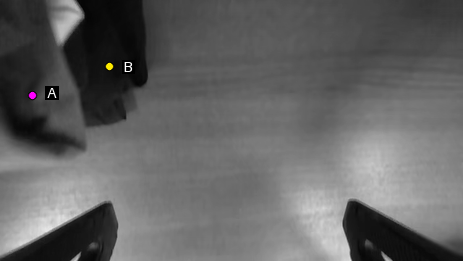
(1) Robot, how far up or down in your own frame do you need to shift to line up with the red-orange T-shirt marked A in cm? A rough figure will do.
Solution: 3 centimeters up
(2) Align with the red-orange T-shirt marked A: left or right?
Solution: Left
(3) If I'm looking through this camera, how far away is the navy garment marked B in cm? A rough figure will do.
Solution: 21 centimeters
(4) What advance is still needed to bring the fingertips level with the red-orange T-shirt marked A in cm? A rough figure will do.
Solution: 6 centimeters
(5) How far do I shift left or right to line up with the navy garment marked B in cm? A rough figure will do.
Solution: 11 centimeters left
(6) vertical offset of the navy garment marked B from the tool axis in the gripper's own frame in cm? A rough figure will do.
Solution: 3 centimeters up
